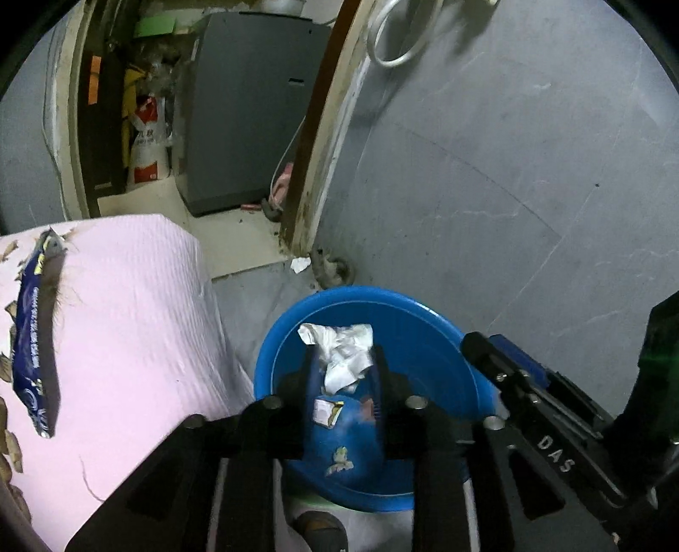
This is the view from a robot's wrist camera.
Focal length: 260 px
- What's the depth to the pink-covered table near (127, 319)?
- 11.9 cm
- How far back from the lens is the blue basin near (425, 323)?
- 34.2 cm
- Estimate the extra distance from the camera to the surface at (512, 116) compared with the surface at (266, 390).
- 15.3 cm
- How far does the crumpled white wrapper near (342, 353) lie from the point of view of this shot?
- 13.0 cm
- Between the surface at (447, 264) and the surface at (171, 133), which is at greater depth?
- The surface at (171, 133)
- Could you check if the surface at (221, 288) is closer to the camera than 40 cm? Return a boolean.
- False
